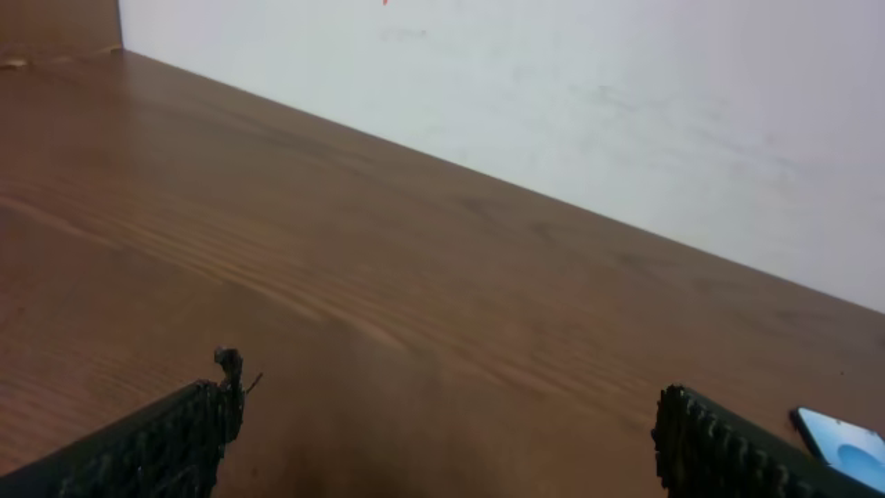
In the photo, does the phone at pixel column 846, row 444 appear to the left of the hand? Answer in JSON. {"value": false}
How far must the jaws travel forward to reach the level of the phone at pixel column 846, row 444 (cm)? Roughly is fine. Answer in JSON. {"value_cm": 18}
